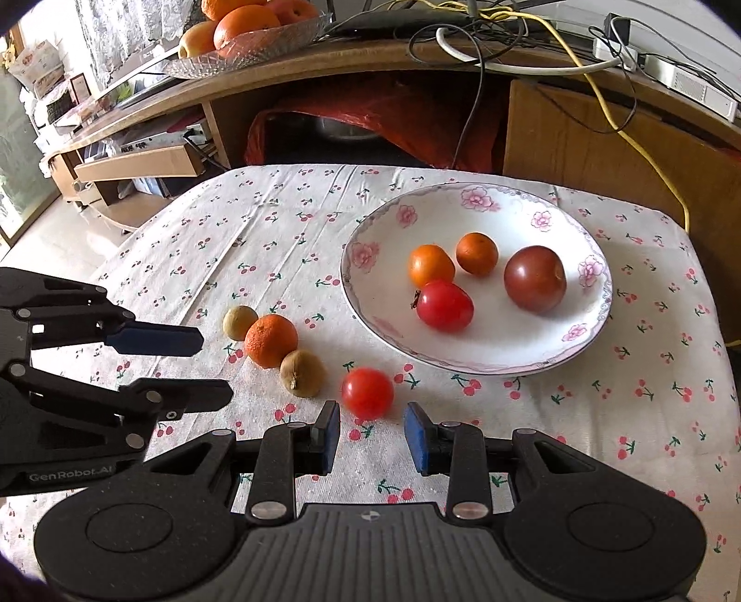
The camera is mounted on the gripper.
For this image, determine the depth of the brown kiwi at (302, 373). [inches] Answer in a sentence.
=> From the viewpoint of this photo, the brown kiwi at (302, 373) is 7.6 inches away.
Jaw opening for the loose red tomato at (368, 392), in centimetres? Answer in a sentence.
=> The loose red tomato at (368, 392) measures 2.9 centimetres across.
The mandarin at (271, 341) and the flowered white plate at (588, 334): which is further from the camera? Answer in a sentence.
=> Measured from the camera, the farther of the mandarin at (271, 341) and the flowered white plate at (588, 334) is the mandarin.
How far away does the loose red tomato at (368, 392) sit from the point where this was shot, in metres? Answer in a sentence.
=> Looking through the camera, the loose red tomato at (368, 392) is about 0.177 metres away.
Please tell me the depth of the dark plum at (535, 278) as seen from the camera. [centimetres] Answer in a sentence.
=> Relative to the camera, the dark plum at (535, 278) sits at a depth of 18.6 centimetres.
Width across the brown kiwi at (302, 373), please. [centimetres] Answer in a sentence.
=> For the brown kiwi at (302, 373), the width is 2.8 centimetres.
